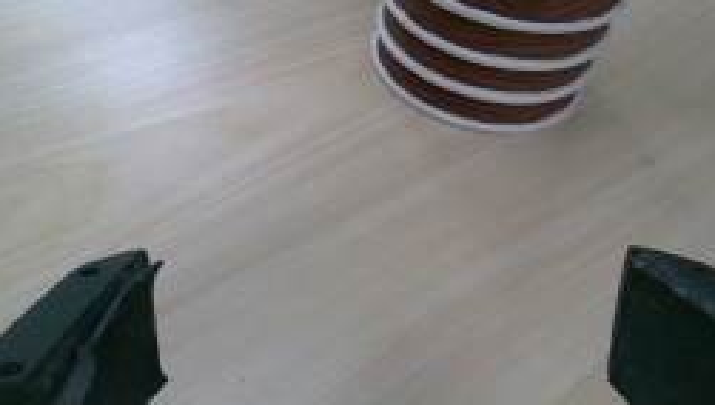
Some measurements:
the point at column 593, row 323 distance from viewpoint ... 18.6 centimeters
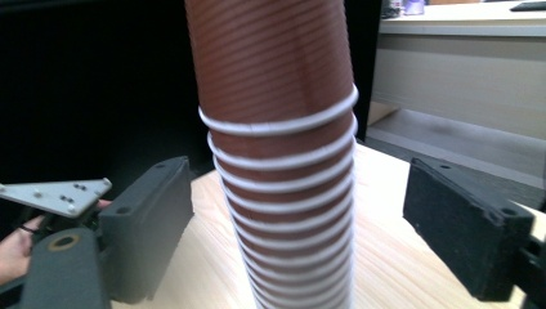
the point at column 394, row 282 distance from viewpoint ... 34.5 centimeters
